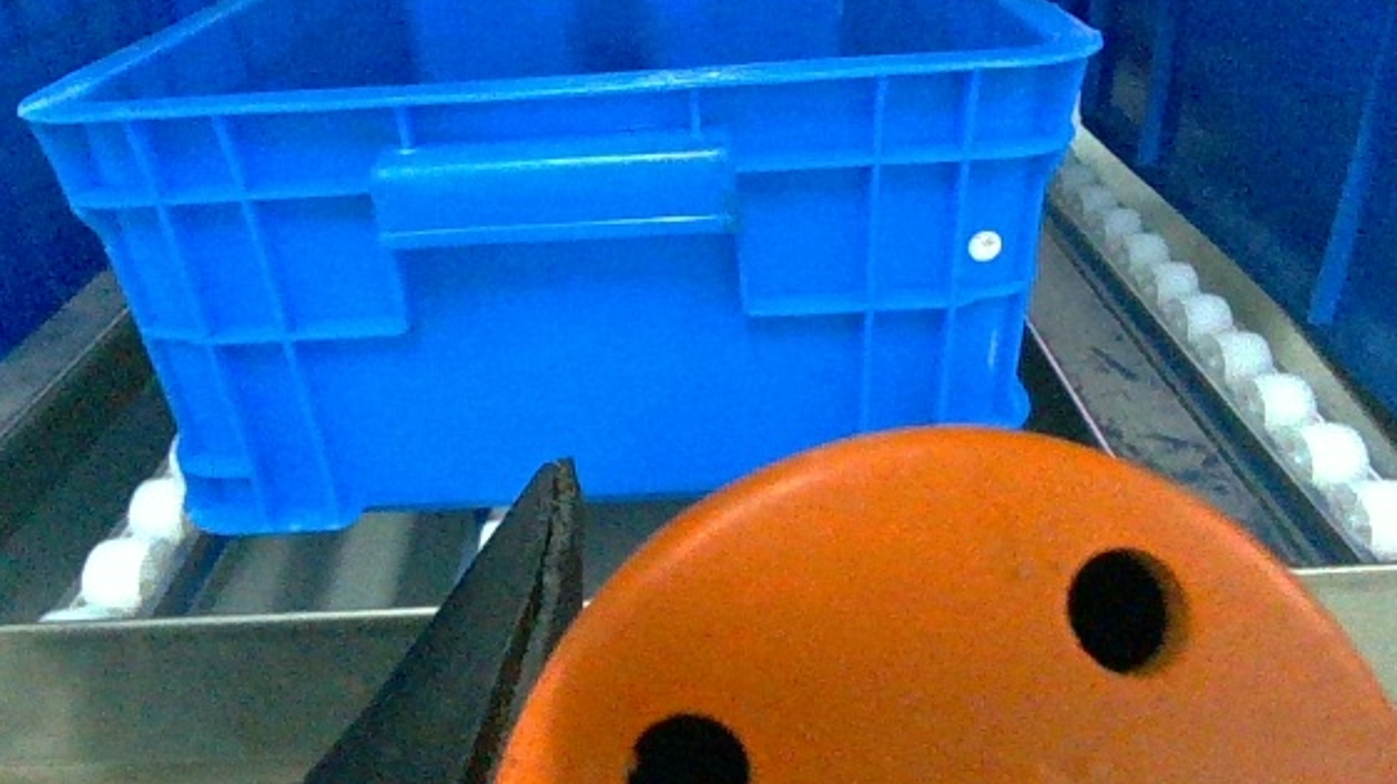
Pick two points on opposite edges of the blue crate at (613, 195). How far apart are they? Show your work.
Real span ~ 29.0 cm
Endpoints: (108, 244), (1063, 152)
Apparent span = sqrt((1063 - 108)**2 + (244 - 152)**2) = 959 px
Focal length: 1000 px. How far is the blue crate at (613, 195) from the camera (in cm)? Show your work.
Distance = focal length * real span / apparent span = 1000 * 29.0 / 959 = 30.2 cm
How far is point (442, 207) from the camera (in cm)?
27.8
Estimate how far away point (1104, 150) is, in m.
0.73
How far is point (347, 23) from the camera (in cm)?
54.8
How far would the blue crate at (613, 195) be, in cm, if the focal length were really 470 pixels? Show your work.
Distance = focal length * real span / apparent span = 470 * 29.0 / 959 = 14.2 cm
